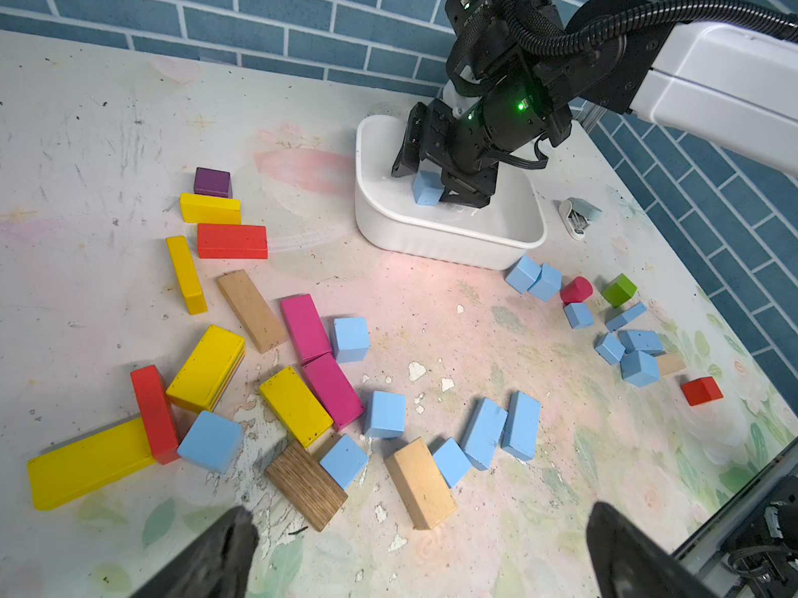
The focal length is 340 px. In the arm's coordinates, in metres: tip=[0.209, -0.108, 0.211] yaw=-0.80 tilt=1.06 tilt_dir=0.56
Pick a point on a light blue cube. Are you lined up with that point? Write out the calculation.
Light blue cube: at (427, 188)
Going straight down, the gripper lands at: (325, 529)
Error right in the image: about 0.074 m
Error up in the image: about 0.340 m
Image right, in the arm's axes = (cos(yaw), sin(yaw)) = (cos(-0.80), sin(-0.80)) = (0.697, -0.717)
Image up, in the arm's axes = (-sin(yaw), cos(yaw)) = (0.717, 0.697)
Move = error right * image right + error up * image up = 0.074 * (0.697, -0.717) + 0.340 * (0.717, 0.697) = (0.295, 0.184) m
New position = tip + move = (0.209, -0.108) + (0.295, 0.184) = (0.504, 0.076) m
Length of the move = sqrt(0.295^2 + 0.184^2) = 0.348 m
Lined up (within 0.02 m)? 0.348 >= 0.02, so no
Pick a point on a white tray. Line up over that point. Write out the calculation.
White tray: at (448, 241)
Going straight down, the gripper lands at: (325, 529)
Error right in the image: about 0.096 m
Error up in the image: about 0.261 m
Image right, in the arm's axes = (cos(yaw), sin(yaw)) = (cos(-0.80), sin(-0.80)) = (0.697, -0.717)
Image up, in the arm's axes = (-sin(yaw), cos(yaw)) = (0.717, 0.697)
Move = error right * image right + error up * image up = 0.096 * (0.697, -0.717) + 0.261 * (0.717, 0.697) = (0.254, 0.113) m
New position = tip + move = (0.209, -0.108) + (0.254, 0.113) = (0.463, 0.005) m
Length of the move = sqrt(0.254^2 + 0.113^2) = 0.278 m
Lined up before the move (within 0.02 m)? 0.278 >= 0.02, so no
